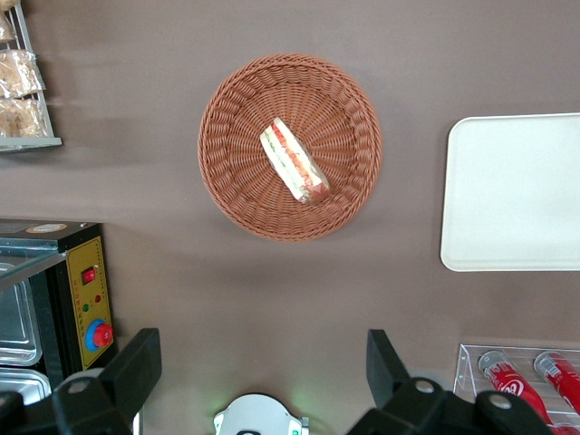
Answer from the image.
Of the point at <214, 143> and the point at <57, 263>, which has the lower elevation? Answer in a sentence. The one that's lower is the point at <214, 143>.
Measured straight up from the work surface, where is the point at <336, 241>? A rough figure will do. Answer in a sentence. Measured up from the work surface, the point at <336, 241> is at 0 centimetres.
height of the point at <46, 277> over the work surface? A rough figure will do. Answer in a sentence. Measured up from the work surface, the point at <46, 277> is at 15 centimetres.
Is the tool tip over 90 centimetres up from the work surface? no
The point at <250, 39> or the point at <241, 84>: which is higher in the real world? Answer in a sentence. The one that's higher is the point at <241, 84>.
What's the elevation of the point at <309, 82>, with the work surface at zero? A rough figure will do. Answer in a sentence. Measured up from the work surface, the point at <309, 82> is at 2 centimetres.
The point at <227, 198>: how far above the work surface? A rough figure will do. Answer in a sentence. Measured up from the work surface, the point at <227, 198> is at 4 centimetres.
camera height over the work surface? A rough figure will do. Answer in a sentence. The camera is 62 centimetres above the work surface.
